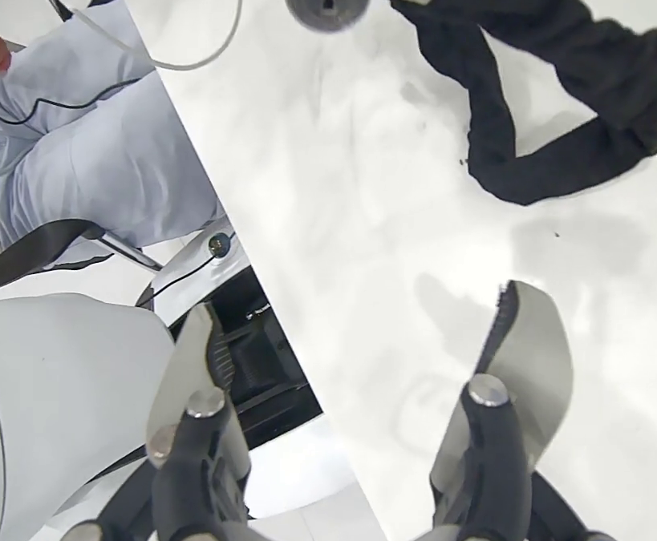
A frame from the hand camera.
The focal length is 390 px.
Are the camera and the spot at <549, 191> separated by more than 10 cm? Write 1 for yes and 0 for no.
1
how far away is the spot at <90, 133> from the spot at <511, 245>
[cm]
The distance is about 60.9 cm.
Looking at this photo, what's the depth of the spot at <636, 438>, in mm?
About 219 mm from the camera.
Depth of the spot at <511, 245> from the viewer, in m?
It's about 0.260 m away.
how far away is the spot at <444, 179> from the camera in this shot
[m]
Looks like 0.283 m.
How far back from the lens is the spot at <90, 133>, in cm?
It's about 58.7 cm away.
